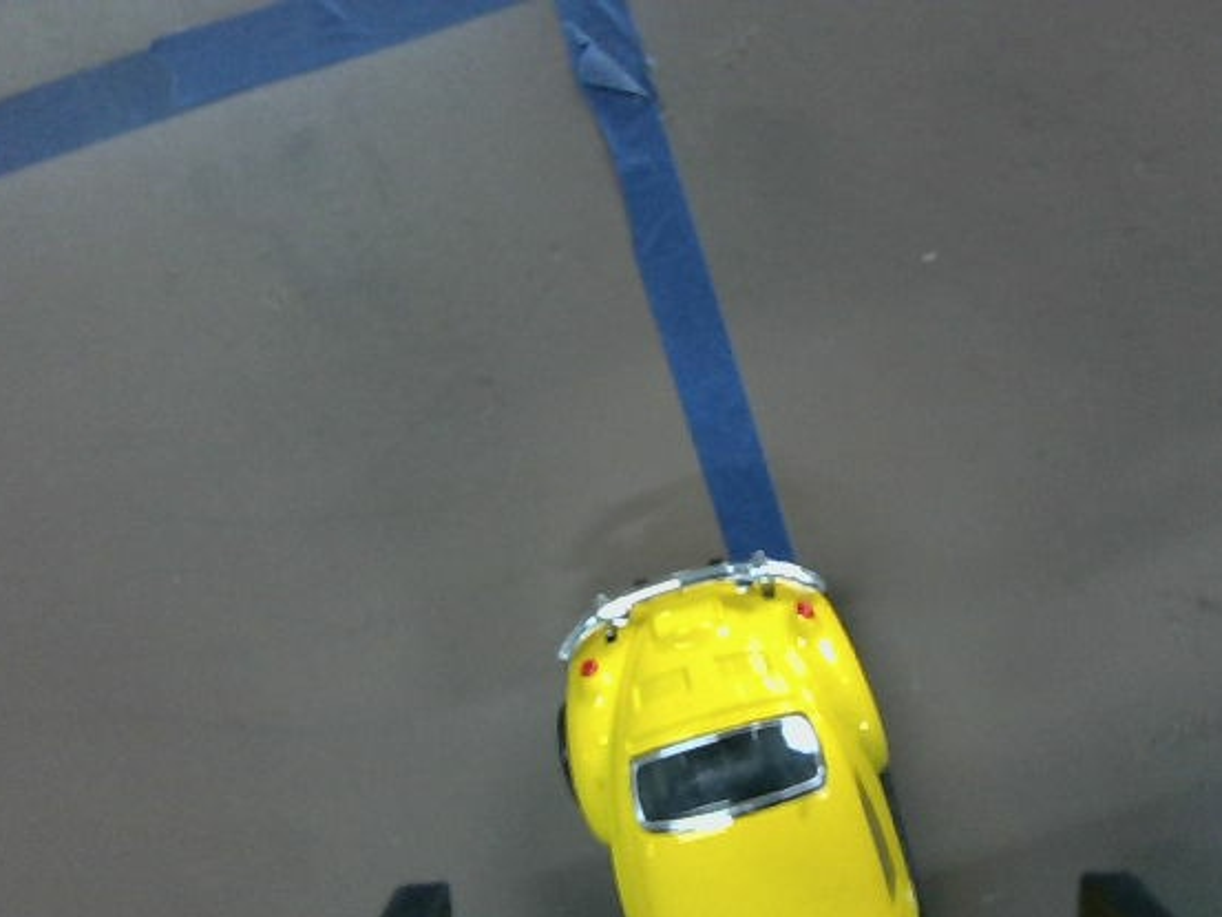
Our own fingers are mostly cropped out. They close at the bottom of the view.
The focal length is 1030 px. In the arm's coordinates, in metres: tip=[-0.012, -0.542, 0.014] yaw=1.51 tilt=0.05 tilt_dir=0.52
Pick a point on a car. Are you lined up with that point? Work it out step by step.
Car: pixel (743, 862)
Where the gripper would land: (758, 900)
Gap right in the image ≈ -0.004 m
Gap up in the image ≈ 0.017 m
Image right, in the arm's axes = (cos(yaw), sin(yaw)) = (cos(1.51), sin(1.51)) = (0.061, 0.998)
Image up, in the arm's axes = (-sin(yaw), cos(yaw)) = (-0.998, 0.061)
Move = gap right * image right + gap up * image up = -0.004 * (0.061, 0.998) + 0.017 * (-0.998, 0.061) = (-0.017, -0.003) m
Target = tip + move = (-0.012, -0.542) + (-0.017, -0.003) = (-0.029, -0.545) m
Length of the move = sqrt((-0.017)^2 + (-0.003)^2) = 0.017 m
Lined up (within 0.02 m)? 0.017 < 0.02, so yes
